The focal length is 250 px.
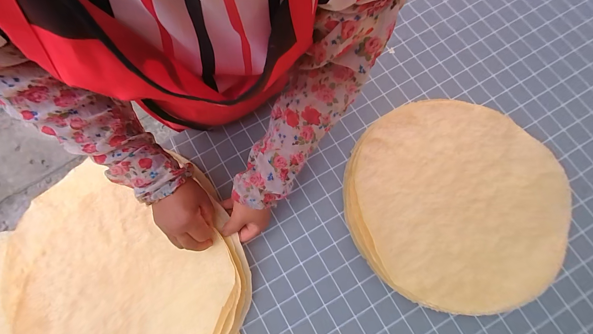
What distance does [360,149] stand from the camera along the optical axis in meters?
0.459

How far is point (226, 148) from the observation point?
0.490 m

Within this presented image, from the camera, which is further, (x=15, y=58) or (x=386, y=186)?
(x=386, y=186)

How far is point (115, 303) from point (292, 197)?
345 millimetres

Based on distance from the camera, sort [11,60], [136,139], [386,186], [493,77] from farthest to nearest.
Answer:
[493,77]
[386,186]
[136,139]
[11,60]

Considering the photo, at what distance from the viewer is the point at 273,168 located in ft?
1.179

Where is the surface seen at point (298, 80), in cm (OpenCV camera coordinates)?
(0.3, -11.3, 32.6)

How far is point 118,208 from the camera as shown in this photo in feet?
1.510

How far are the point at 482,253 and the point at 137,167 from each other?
0.552 m

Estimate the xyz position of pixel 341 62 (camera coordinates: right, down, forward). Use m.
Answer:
(0.051, -0.118, 0.283)

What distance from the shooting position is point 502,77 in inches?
19.77

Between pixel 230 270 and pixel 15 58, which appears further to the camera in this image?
pixel 230 270

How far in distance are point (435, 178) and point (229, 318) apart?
423 mm

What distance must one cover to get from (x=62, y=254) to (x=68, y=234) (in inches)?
1.37

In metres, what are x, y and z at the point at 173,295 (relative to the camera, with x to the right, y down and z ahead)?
(-0.206, 0.215, 0.418)

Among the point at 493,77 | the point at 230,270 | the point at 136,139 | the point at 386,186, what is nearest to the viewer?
the point at 136,139

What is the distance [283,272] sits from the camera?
1.449ft

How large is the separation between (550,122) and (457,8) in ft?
0.985

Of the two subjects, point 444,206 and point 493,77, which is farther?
point 493,77

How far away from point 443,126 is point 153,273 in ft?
1.923

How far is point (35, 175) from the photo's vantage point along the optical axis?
1.253 metres

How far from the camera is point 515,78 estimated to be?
497 mm

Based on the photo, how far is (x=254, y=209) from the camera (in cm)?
37.6
